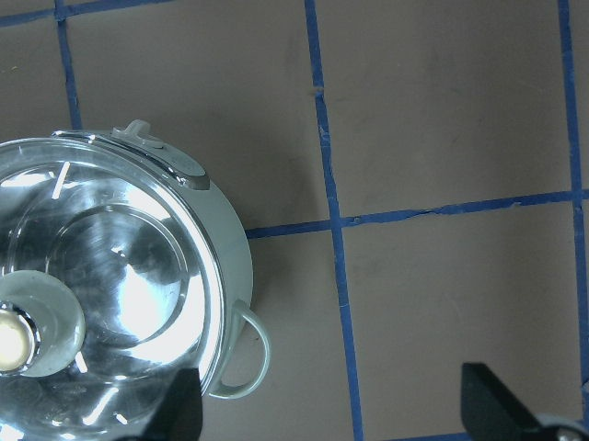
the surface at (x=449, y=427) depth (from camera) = 44.1 cm
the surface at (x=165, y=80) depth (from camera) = 41.7 cm
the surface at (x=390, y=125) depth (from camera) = 41.4 cm
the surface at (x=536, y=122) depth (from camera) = 41.0 cm
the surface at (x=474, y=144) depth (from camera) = 41.3 cm
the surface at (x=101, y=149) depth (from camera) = 29.4 cm
